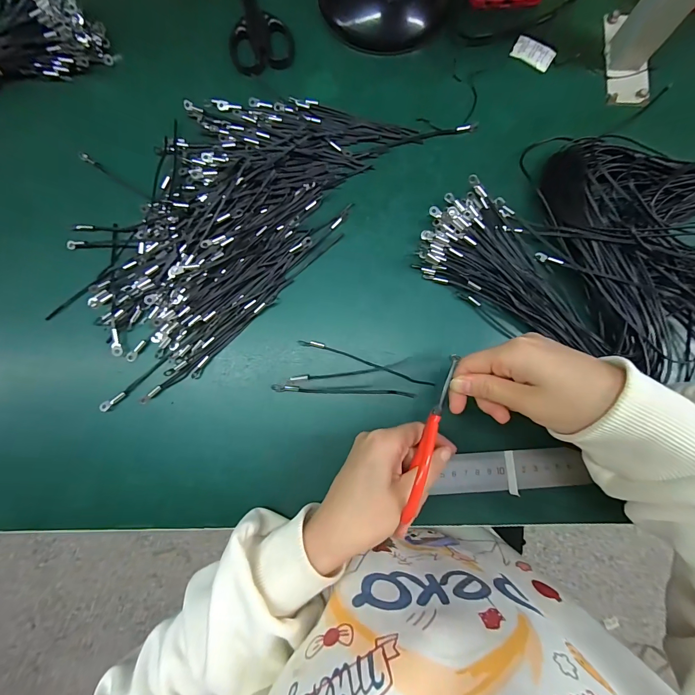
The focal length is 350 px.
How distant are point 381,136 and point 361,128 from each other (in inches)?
0.85

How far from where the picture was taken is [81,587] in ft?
3.111

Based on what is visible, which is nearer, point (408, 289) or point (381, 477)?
point (381, 477)

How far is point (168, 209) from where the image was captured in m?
0.315

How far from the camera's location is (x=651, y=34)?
12.45 inches

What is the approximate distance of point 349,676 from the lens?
184 millimetres

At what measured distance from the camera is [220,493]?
0.299 m

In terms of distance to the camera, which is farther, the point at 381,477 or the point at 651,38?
the point at 651,38

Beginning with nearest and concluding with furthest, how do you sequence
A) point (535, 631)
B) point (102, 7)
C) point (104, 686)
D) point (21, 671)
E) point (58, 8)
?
point (535, 631)
point (104, 686)
point (58, 8)
point (102, 7)
point (21, 671)

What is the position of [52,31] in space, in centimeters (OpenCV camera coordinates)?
(-26.6, -28.6, 31.5)

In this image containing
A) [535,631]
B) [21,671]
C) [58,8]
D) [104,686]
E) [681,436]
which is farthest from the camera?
[21,671]

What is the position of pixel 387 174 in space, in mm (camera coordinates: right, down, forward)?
(39, -166, 335)

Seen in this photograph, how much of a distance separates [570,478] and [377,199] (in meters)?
0.300

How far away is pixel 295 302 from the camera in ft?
1.053

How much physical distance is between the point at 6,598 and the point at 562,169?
151.4cm

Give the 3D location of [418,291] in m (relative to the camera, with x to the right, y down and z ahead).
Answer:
(0.066, -0.052, 0.322)

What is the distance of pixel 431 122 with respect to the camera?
341 millimetres

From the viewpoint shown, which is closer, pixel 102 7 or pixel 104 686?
pixel 104 686

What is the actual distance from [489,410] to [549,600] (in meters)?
0.163

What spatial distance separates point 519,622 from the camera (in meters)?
0.213

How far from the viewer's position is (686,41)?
0.343 metres

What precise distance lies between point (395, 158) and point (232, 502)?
1.145 feet

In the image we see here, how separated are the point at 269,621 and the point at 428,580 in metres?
0.115
